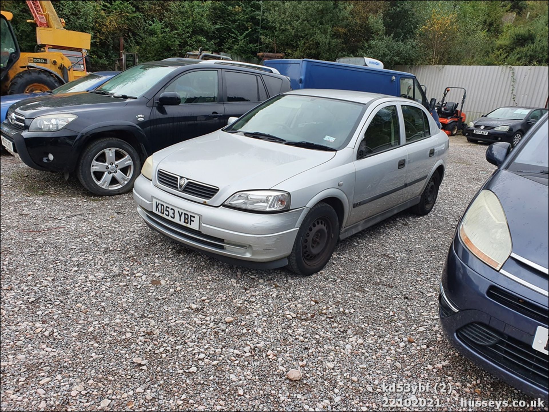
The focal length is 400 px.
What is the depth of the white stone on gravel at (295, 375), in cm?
244.9
